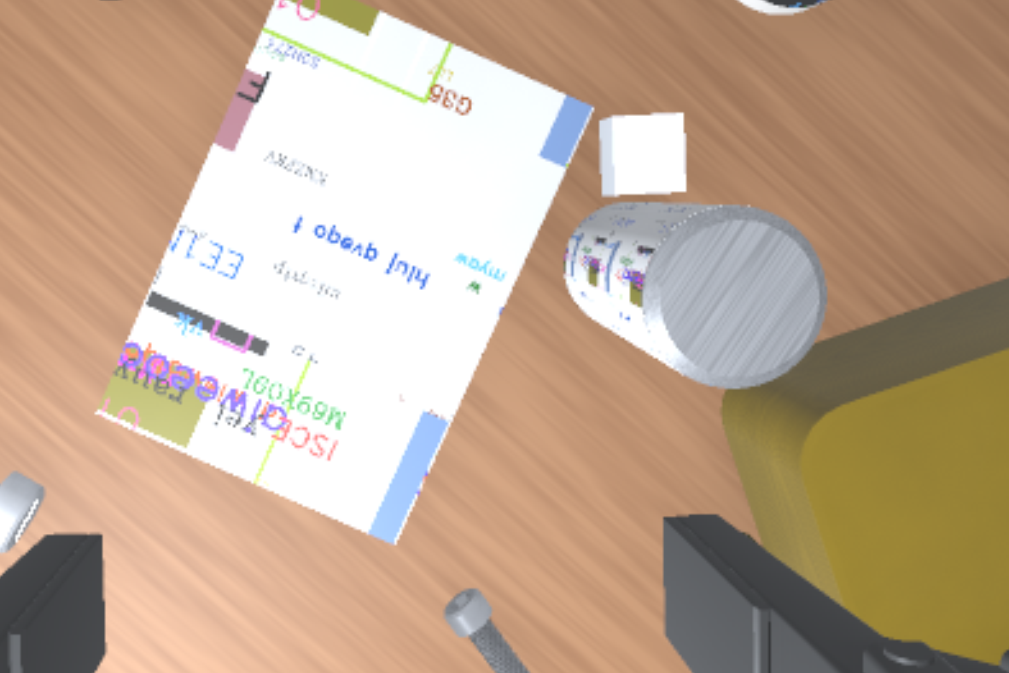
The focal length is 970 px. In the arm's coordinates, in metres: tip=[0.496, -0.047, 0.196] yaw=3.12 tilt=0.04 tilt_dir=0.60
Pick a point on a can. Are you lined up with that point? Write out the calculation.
Can: pixel (700, 287)
Where the gripper would land: (387, 338)
Offset right in the picture ≈ 0.089 m
Offset up in the picture ≈ 0.031 m
Picture right, in the arm's axes = (cos(yaw), sin(yaw)) = (cos(3.12), sin(3.12)) = (-1.000, 0.022)
Picture up, in the arm's axes = (-sin(yaw), cos(yaw)) = (-0.022, -1.000)
Move = offset right × picture right + offset up × picture up = 0.089 × (-1.000, 0.022) + 0.031 × (-0.022, -1.000) = (-0.090, -0.029) m
Goal = tip + move = (0.496, -0.047) + (-0.090, -0.029) = (0.406, -0.076) m
Length of the move = √((-0.090)² + (-0.029)²) = 0.095 m
Lined up (within 0.02 m)? 0.095 ≥ 0.02, so no
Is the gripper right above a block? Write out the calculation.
Block: pixel (644, 154)
Where the gripper would land: (387, 338)
Offset right in the picture ≈ 0.102 m
Offset up in the picture ≈ 0.072 m
Picture right, in the arm's axes = (cos(yaw), sin(yaw)) = (cos(3.12), sin(3.12)) = (-1.000, 0.022)
Picture up, in the arm's axes = (-sin(yaw), cos(yaw)) = (-0.022, -1.000)
Move = offset right × picture right + offset up × picture up = 0.102 × (-1.000, 0.022) + 0.072 × (-0.022, -1.000) = (-0.104, -0.070) m
Goal = tip + move = (0.496, -0.047) + (-0.104, -0.070) = (0.392, -0.117) m
Length of the move = √((-0.104)² + (-0.070)²) = 0.125 m
Lined up (within 0.02 m)? 0.125 ≥ 0.02, so no
